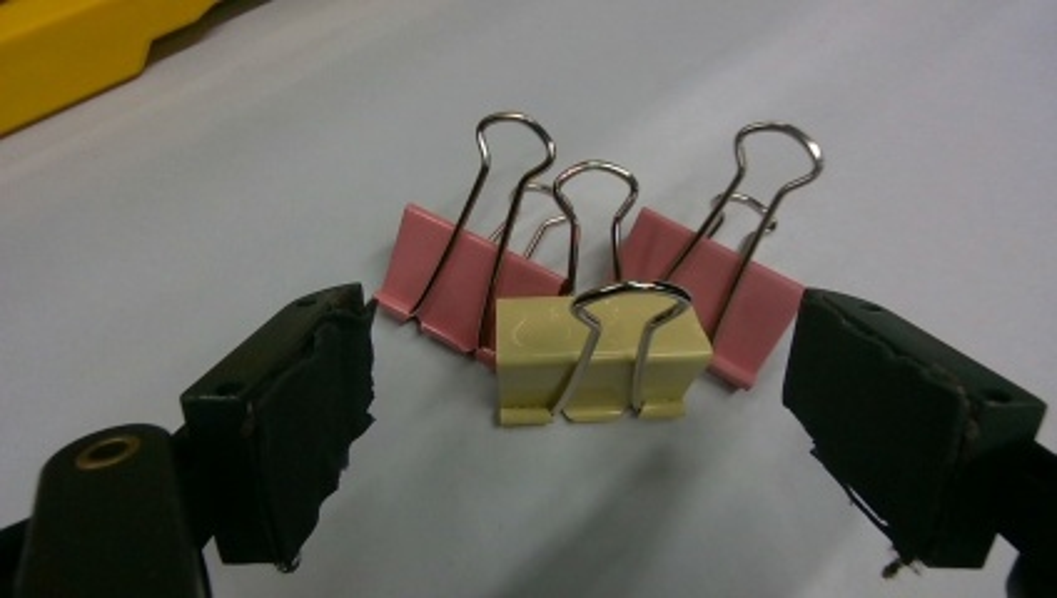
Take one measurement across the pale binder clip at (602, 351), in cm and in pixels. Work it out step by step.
Actual size ≈ 4.1 cm
Edges: (496, 357), (708, 346)
Size in pixels = √((708 - 496)² + (357 - 346)²) = 212 px
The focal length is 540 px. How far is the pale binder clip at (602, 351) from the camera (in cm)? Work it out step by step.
Distance from the camera = focal length × actual size / size in pixels = 540 × 4.1 / 212 = 10.4 cm
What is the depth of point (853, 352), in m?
0.077
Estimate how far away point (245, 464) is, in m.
0.062
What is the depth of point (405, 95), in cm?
17.2
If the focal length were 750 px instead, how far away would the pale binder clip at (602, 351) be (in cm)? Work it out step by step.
Distance from the camera = focal length × actual size / size in pixels = 750 × 4.1 / 212 = 14.5 cm
